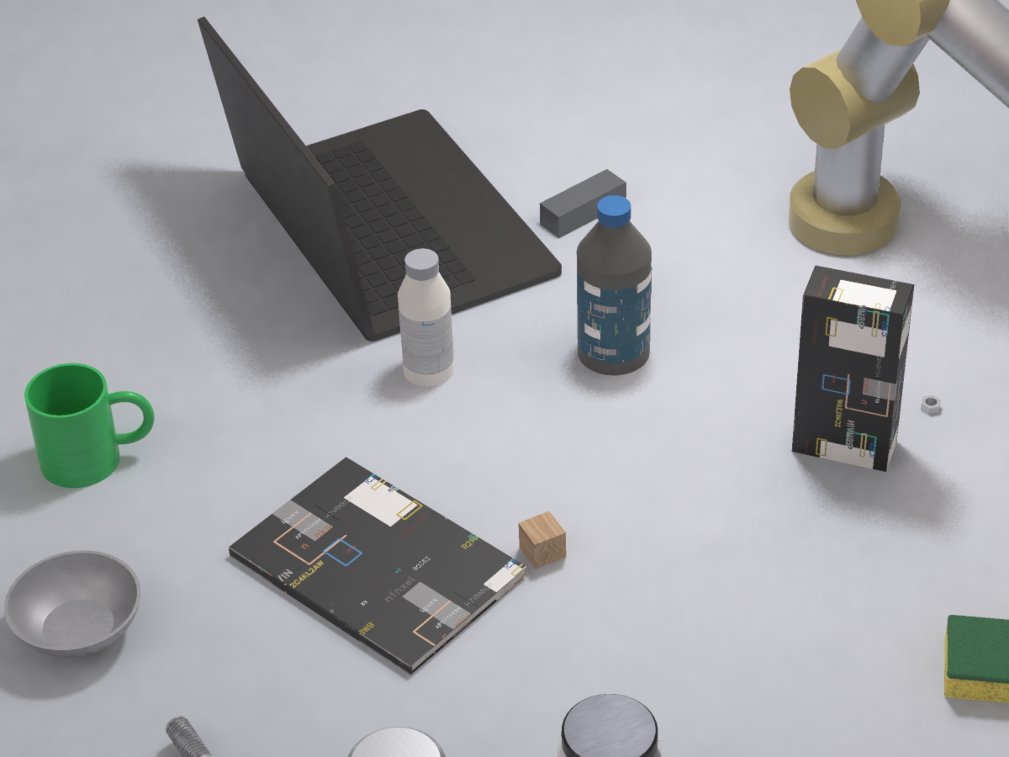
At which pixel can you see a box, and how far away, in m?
(851, 367), 2.022 m

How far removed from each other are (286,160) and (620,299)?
34.5 centimetres

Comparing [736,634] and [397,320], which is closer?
[736,634]

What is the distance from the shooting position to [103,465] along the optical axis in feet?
6.88

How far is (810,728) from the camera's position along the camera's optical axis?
1871 millimetres

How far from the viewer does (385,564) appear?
6.576 ft

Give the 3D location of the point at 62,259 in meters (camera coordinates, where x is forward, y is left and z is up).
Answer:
(2.348, 0.440, 0.118)

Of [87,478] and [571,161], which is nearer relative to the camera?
[87,478]

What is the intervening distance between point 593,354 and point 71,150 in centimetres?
65.5

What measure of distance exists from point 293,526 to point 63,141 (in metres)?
0.66

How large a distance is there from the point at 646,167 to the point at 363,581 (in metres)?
0.65

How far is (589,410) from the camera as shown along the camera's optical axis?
215.9 centimetres

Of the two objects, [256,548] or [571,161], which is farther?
[571,161]

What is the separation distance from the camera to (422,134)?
246.8cm

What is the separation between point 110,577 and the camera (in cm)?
199.0

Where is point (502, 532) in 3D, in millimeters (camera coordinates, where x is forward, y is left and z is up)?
(2044, 2, -134)

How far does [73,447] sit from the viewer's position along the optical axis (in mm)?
2070

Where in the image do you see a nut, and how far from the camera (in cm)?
(932, 407), 213.6 cm

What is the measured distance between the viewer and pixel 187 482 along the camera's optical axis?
2103mm
